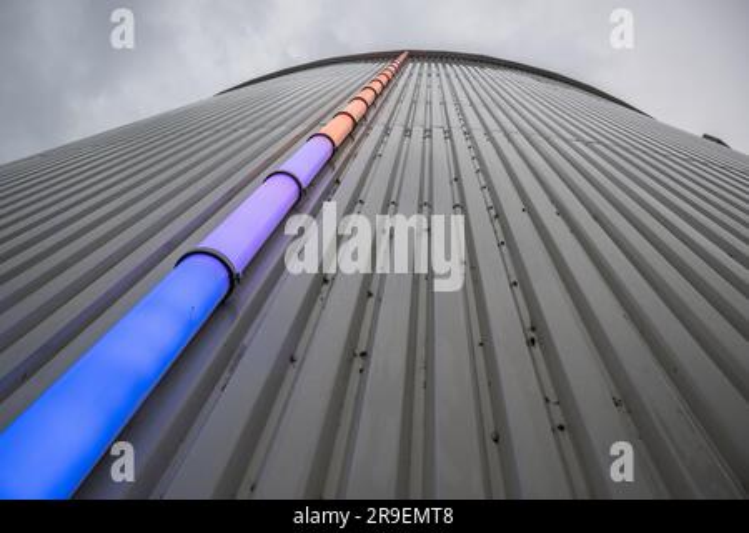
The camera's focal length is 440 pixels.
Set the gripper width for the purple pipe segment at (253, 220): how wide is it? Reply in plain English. To fit around the purple pipe segment at (253, 220), the fingers should spread 27 centimeters.
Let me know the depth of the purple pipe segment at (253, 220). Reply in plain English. The purple pipe segment at (253, 220) lies at roughly 280 centimeters from the camera.
